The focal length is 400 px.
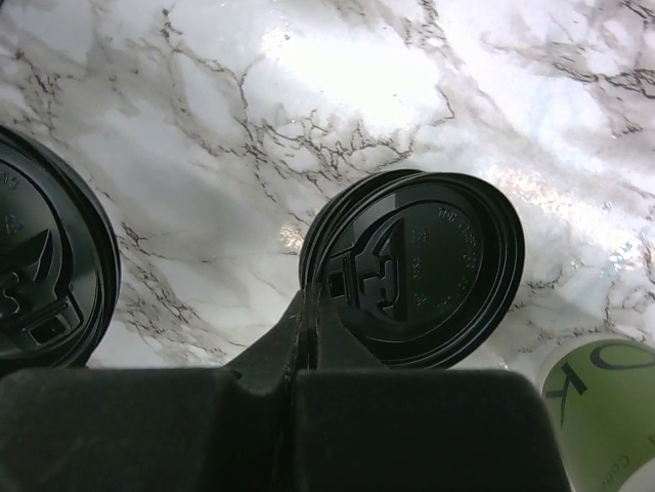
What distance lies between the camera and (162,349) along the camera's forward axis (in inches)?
10.02

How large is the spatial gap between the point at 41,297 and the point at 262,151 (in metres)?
0.124

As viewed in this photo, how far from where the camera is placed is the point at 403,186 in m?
0.156

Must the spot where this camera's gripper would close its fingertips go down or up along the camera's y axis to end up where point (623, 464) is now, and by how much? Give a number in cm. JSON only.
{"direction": "down", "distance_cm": 5.3}

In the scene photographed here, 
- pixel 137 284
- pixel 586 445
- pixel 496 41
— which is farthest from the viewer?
pixel 137 284

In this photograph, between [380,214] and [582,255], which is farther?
[582,255]

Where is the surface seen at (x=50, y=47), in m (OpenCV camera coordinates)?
(-0.157, -0.112, 0.222)

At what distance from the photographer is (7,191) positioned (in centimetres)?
12.6

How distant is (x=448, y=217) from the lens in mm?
155

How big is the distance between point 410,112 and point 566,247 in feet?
0.348

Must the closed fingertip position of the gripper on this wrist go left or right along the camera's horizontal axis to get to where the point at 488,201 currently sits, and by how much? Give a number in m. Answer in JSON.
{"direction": "right", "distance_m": 0.066}

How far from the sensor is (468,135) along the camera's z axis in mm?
201

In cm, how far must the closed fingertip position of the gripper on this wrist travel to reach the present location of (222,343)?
12.2

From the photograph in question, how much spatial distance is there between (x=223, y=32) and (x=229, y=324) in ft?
0.533

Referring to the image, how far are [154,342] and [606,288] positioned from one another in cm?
26.3

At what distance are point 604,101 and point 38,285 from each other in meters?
0.248

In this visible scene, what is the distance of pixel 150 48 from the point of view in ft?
0.703

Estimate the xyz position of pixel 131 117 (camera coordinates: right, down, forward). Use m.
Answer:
(-0.112, -0.073, 0.224)

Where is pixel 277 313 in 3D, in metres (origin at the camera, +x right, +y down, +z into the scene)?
(-0.031, 0.038, 0.237)

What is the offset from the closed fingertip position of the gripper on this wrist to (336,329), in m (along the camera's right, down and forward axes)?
(0.008, 0.002, -0.044)

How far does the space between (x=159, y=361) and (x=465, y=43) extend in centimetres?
25.3

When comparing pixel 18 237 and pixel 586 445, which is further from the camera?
pixel 586 445

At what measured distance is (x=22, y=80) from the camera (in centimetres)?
22.9

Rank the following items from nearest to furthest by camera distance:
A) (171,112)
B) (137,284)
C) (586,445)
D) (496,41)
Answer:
(586,445) → (496,41) → (171,112) → (137,284)

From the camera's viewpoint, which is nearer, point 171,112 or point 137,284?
point 171,112

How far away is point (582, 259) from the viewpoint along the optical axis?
206 mm

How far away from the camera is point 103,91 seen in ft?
0.733
